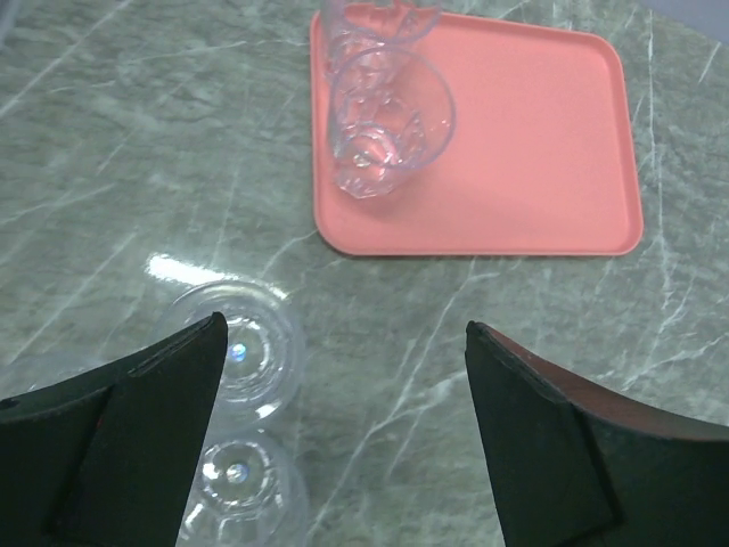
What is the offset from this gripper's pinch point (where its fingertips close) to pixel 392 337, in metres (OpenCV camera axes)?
(0.029, 0.031, 0.207)

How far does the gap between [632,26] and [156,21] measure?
1.523 feet

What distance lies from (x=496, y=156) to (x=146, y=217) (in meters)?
0.295

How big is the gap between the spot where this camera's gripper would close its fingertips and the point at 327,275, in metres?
0.204

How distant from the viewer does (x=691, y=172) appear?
452mm

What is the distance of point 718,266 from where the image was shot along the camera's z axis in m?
0.442

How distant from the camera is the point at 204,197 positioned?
1.111 feet

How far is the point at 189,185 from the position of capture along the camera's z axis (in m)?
0.338

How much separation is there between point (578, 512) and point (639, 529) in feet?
0.043

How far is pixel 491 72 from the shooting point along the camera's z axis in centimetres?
41.0

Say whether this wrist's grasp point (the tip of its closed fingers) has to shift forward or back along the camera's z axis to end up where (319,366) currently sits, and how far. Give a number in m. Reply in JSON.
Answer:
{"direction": "forward", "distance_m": 0.191}

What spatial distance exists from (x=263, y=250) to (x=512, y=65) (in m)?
0.290

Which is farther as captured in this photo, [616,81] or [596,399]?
[616,81]

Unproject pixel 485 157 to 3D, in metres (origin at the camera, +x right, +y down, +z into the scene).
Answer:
(0.109, -0.105, 0.396)

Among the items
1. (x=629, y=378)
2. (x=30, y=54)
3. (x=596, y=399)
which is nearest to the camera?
(x=596, y=399)

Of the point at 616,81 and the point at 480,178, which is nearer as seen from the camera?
the point at 480,178

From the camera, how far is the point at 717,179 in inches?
18.06

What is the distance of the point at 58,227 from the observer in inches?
12.33

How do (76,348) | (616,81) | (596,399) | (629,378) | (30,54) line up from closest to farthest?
(596,399) → (76,348) → (30,54) → (629,378) → (616,81)

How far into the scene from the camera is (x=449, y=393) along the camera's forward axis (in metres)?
0.360

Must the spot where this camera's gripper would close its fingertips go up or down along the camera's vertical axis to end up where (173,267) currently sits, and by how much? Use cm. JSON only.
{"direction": "up", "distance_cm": 2.4}

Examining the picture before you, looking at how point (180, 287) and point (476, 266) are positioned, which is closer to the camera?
point (180, 287)

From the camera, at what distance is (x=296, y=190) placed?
13.99 inches

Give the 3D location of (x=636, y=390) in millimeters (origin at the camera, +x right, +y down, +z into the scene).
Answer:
(247, 103, 400)

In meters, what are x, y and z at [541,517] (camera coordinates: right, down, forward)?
(0.035, 0.048, 0.087)

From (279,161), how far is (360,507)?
10.78 inches

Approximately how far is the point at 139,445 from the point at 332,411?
0.253m
